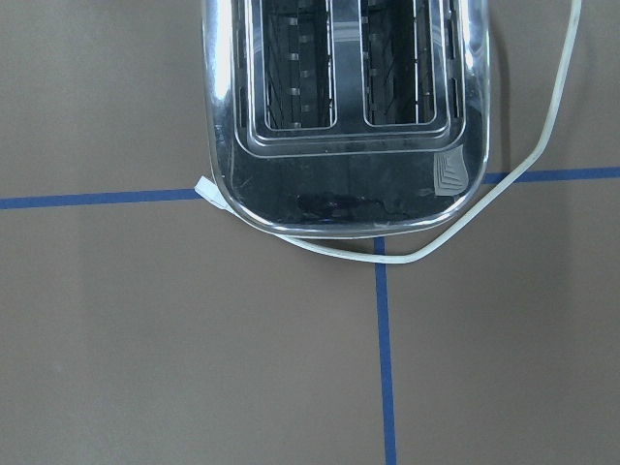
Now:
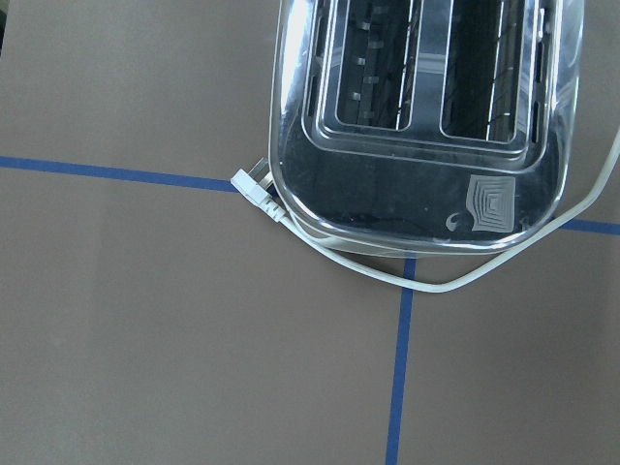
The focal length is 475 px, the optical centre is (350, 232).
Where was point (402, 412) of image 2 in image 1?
[393, 378]
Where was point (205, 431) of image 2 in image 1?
[213, 426]
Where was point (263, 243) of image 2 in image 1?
[237, 243]
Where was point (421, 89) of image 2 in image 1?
[342, 85]
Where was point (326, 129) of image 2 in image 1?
[260, 137]
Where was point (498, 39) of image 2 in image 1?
[414, 20]
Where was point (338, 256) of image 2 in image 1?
[309, 243]
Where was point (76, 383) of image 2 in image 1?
[84, 402]
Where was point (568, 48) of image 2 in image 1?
[474, 22]
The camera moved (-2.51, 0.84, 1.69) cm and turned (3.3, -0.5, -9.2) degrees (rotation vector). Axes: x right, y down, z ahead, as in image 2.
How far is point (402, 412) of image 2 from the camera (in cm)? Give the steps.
Match in image 1: (393, 378)
Lens distortion: small
Without the rotation = (393, 378) rotated by (-3.3, 0.5, 9.2) degrees = (371, 414)
Parallax in x = 371 - 402 = -31 px
Pixels from centre = 371 - 350 = 21 px
Depth = (focal length · move right - pixels from centre · move ahead) / parallax = (475 · (-2.51) - 21 · 1.69) / (-31) = (-1192.25 - 35.49) / (-31) = -1227.74 / (-31) = 39.6 cm
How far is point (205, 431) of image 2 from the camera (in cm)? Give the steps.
Match in image 1: (213, 426)
Lens distortion: small
Without the rotation = (213, 426) rotated by (-3.3, 0.5, 9.2) degrees = (182, 433)
Parallax in x = 182 - 205 = -23 px
Pixels from centre = 182 - 350 = -168 px
Depth = (focal length · move right - pixels from centre · move ahead) / parallax = (475 · (-2.51) - (-168) · 1.69) / (-23) = (-1192.25 - (-283.92)) / (-23) = -908.33 / (-23) = 39.5 cm
